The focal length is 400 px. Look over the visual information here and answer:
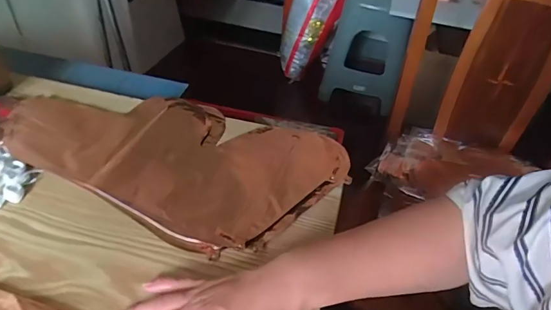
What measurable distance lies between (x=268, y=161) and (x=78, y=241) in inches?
8.92

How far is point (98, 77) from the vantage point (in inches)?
26.83

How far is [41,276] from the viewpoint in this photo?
1.259ft

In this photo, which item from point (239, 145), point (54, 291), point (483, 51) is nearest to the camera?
point (54, 291)

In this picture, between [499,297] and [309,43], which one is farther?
[309,43]

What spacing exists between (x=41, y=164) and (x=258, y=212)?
0.908ft

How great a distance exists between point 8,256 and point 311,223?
31.4 centimetres

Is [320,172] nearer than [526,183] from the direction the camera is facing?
No

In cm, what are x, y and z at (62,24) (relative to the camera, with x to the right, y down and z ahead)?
(-64.1, -39.2, 120.3)

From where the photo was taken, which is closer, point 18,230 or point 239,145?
point 18,230

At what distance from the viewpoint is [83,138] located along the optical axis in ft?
1.728

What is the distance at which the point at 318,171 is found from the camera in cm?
50.1

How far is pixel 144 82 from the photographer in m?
0.686

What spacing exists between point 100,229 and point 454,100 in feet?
2.907

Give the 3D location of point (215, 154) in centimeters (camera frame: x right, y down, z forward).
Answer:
(-7.9, -0.1, 52.4)

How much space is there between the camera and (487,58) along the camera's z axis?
88.3cm

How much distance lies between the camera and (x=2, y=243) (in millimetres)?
408

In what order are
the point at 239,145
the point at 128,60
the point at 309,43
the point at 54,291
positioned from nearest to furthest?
the point at 54,291 < the point at 239,145 < the point at 128,60 < the point at 309,43

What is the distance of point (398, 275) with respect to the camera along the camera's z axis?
34.6cm

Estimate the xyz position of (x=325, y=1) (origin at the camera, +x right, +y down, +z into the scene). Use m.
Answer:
(0.281, -0.862, 2.237)

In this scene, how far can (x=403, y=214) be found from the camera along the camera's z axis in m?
0.368

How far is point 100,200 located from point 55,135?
0.137 meters

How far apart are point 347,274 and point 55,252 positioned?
0.294 meters
